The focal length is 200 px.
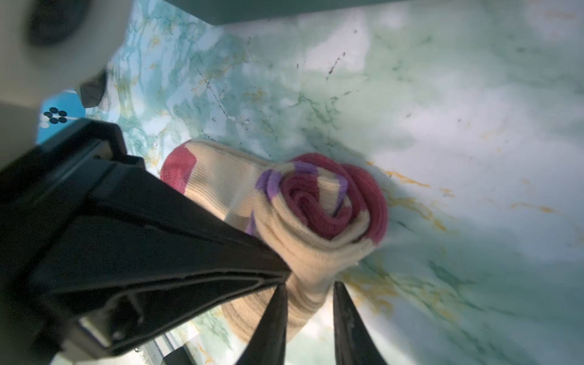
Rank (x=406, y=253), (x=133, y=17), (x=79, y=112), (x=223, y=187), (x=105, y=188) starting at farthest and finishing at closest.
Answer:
(x=79, y=112)
(x=133, y=17)
(x=223, y=187)
(x=406, y=253)
(x=105, y=188)

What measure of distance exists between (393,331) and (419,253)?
3.9cm

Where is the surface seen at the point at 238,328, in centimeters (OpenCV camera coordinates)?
(-3.6, 7.4, 10.6)

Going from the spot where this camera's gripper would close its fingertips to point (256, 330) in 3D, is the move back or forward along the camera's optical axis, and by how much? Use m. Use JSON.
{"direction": "back", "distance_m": 0.030}

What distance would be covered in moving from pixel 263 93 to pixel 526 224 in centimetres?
14.2

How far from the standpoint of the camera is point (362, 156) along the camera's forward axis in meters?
0.10

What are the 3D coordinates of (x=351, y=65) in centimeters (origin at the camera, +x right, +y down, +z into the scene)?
(2.2, -5.3, 10.3)

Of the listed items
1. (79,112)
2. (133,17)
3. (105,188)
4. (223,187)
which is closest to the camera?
(105,188)

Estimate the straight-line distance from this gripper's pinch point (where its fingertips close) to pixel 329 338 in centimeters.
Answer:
4.4

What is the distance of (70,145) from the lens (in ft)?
0.27

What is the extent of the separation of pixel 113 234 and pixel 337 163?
0.301 ft

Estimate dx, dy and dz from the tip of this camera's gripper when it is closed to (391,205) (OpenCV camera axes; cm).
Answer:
(4.0, -3.8, 0.1)

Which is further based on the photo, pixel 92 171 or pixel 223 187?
pixel 223 187

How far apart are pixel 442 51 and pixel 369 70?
2.9cm

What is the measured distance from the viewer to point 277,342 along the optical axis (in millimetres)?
64

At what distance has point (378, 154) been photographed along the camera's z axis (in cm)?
9.7

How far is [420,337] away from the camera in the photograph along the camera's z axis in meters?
0.09

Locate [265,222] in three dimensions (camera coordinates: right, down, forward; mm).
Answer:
(-16, 17, 80)

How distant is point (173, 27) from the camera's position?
0.668 feet

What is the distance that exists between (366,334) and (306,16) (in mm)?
144

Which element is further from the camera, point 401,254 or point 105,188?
point 401,254

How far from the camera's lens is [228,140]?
161 millimetres

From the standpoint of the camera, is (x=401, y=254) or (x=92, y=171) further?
(x=401, y=254)

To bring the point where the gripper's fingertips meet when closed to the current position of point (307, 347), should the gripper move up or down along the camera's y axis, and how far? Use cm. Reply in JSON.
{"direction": "down", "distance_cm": 4.8}

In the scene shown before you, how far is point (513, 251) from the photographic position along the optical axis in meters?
0.07

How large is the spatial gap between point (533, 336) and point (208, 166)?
18.6 cm

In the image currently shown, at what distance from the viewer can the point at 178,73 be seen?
200mm
